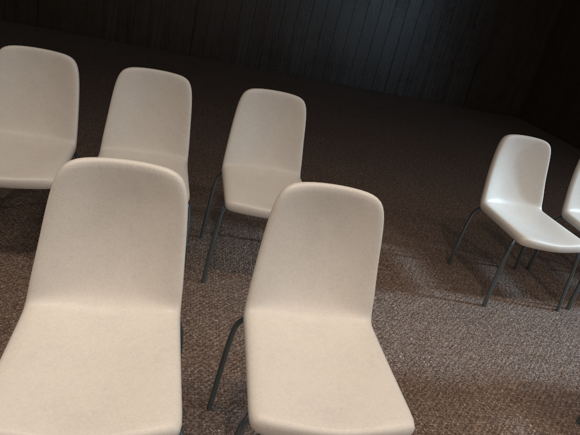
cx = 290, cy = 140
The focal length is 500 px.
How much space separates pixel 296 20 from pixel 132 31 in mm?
2441

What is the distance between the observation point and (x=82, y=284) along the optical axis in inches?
57.7

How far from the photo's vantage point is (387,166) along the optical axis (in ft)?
15.5

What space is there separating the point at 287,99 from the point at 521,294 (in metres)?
1.87

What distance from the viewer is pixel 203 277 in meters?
2.42

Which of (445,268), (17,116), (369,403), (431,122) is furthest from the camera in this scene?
(431,122)

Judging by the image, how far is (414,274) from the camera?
2.96 m

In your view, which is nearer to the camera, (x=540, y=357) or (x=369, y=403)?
(x=369, y=403)

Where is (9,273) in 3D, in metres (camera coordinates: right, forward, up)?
(-1.24, 2.19, -0.58)

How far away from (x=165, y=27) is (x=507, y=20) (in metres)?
5.49

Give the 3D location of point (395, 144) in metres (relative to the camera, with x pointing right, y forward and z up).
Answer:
(1.16, 5.48, -0.04)

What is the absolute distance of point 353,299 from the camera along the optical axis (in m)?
1.67

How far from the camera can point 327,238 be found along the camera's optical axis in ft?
5.43

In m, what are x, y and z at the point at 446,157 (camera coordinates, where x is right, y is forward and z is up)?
(1.72, 5.45, -0.19)

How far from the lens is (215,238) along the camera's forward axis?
2363 millimetres

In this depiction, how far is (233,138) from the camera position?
263cm

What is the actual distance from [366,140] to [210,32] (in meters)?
3.31

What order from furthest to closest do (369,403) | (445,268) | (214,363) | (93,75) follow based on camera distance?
(93,75) > (445,268) > (214,363) > (369,403)

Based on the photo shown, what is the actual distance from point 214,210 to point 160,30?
4875 mm

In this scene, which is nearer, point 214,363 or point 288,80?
point 214,363

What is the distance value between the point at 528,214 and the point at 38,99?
2831 mm

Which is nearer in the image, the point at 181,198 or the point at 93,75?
the point at 181,198

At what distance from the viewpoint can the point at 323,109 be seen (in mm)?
6239
